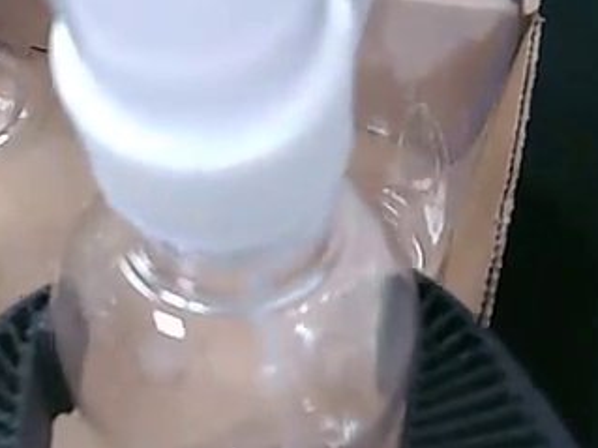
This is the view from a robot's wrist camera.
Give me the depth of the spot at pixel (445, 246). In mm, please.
186 millimetres
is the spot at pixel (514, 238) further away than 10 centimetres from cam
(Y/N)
Y
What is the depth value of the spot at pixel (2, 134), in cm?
20.1 centimetres
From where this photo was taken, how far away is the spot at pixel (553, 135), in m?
0.214 metres
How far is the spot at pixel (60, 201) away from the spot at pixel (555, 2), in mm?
141 millimetres
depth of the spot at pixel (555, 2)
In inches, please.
9.3 inches
